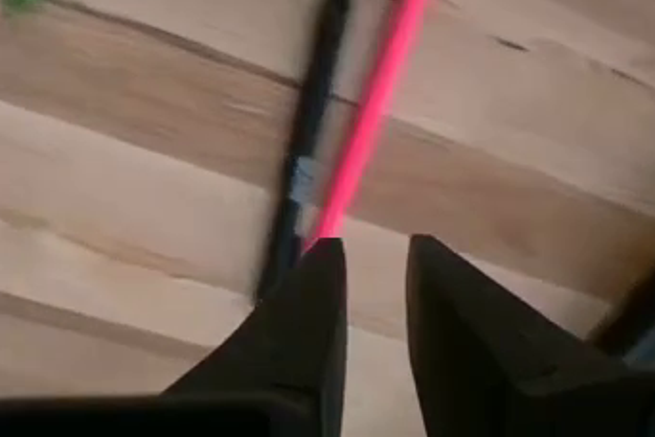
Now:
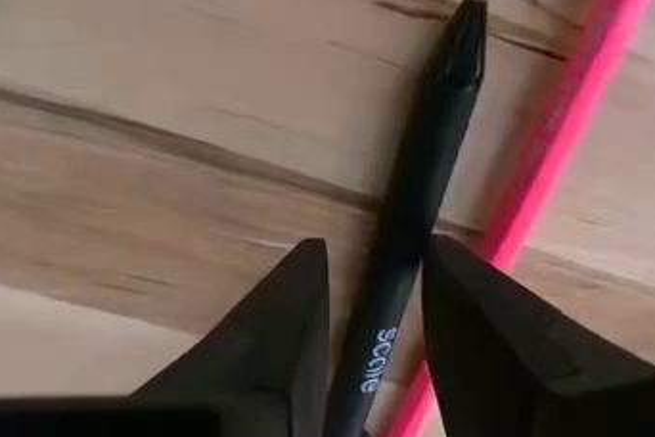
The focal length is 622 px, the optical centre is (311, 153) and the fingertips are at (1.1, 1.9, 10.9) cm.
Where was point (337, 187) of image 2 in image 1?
[275, 73]
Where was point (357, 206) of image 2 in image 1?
[287, 85]
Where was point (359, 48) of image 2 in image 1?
out of view
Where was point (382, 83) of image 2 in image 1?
[297, 13]
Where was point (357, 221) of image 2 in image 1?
[288, 94]
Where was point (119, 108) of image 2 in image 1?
[150, 21]
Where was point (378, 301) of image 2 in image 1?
[303, 138]
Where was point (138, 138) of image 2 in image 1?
[160, 39]
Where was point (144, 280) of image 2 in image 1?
[163, 127]
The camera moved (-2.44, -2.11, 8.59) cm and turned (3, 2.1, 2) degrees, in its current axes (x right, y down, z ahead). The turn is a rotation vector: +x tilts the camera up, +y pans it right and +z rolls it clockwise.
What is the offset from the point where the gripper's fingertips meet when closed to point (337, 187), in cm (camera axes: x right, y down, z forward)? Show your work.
Same point in image 1: (275, 73)
Lens distortion: small
With the camera's turn undone = (275, 73) rotated by (-3, -2.1, -2) degrees = (250, 107)
Shift in x = 250 - 337 = -87 px
Pixels from centre = 250 - 311 = -61 px
Depth = (focal length × move right - pixels from centre × move ahead) / shift = (622 × (-2.44) - (-61) × 8.59) / (-87) = (-1517.68 - (-523.99)) / (-87) = -993.69 / (-87) = 11.4 cm
Right of the camera = (x - centre x) × depth / focal length = (337 - 311) × 11.4 / 622 = 0.5 cm
Down from the camera = (y - centre y) × depth / focal length = (187 - 153) × 11.4 / 622 = 0.6 cm
Offset = (right, down, depth) - fingertips = (0.5, 0.6, 11.4) - (1.1, 1.9, 10.9) = (-0.6, -1.3, 0.5) cm
If I closed now, would that point be between the fingertips? maybe
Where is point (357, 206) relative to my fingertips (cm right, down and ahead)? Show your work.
Same point in image 1: (287, 85)
Lens distortion: small
With the camera's turn undone = (287, 85) rotated by (-3, -2.1, -2) degrees = (262, 119)
Shift in x = 262 - 357 = -95 px
Pixels from centre = 262 - 311 = -49 px
Depth = (focal length × move right - pixels from centre × move ahead) / shift = (622 × (-2.44) - (-49) × 8.59) / (-95) = (-1517.68 - (-420.91)) / (-95) = -1096.77 / (-95) = 11.5 cm
Right of the camera = (x - centre x) × depth / focal length = (357 - 311) × 11.5 / 622 = 0.9 cm
Down from the camera = (y - centre y) × depth / focal length = (206 - 153) × 11.5 / 622 = 1.0 cm
Offset = (right, down, depth) - fingertips = (0.9, 1.0, 11.5) - (1.1, 1.9, 10.9) = (-0.2, -0.9, 0.6) cm
If I closed now, would that point be between the fingertips? maybe
